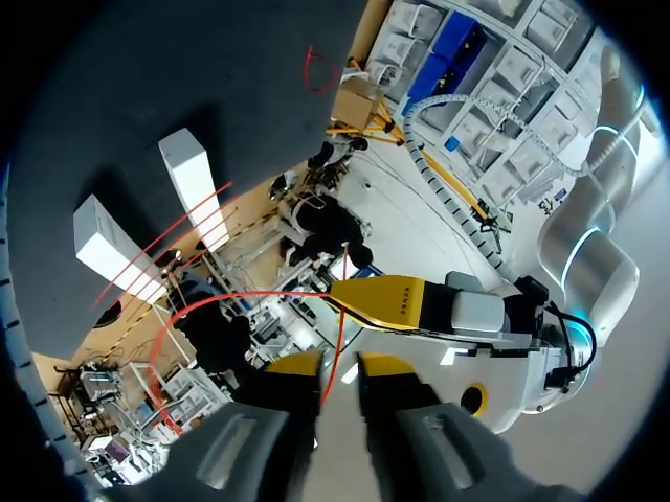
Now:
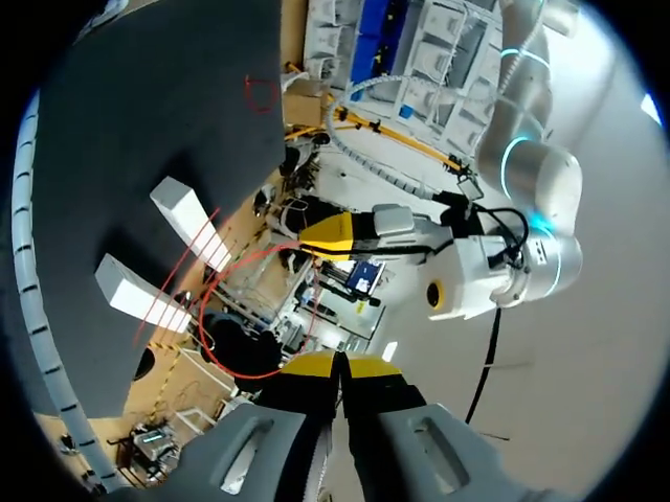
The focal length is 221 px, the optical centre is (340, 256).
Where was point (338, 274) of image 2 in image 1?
[330, 280]
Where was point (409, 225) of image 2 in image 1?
[496, 327]
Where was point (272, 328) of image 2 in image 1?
[250, 315]
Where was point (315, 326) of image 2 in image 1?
[292, 323]
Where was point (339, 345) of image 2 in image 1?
[309, 348]
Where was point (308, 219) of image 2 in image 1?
[320, 218]
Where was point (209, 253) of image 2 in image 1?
[206, 230]
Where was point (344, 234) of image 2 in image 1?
[408, 315]
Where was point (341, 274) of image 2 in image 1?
[334, 282]
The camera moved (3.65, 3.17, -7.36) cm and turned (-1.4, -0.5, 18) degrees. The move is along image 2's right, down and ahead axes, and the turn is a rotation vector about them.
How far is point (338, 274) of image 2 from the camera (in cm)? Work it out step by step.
Same point in image 1: (330, 280)
Lens distortion: small
With the camera's turn undone = (330, 280) rotated by (1.4, 0.5, -18) degrees = (339, 276)
Shift in y = 276 - 274 = 2 px, too small to triangulate
Estimated depth: about 340.9 cm
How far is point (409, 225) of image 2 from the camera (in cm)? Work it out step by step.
Same point in image 1: (496, 327)
Lens distortion: too large to triangulate
Estimated depth: about 16.8 cm
